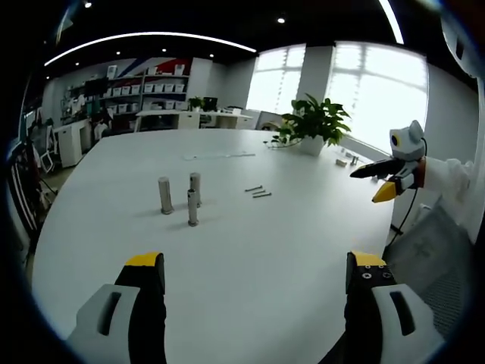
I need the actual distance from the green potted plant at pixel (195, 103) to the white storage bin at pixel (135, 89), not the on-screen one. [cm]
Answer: It comes to 270.3 cm.
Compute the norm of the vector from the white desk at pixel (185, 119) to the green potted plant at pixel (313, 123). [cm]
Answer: 252.2 cm or so.
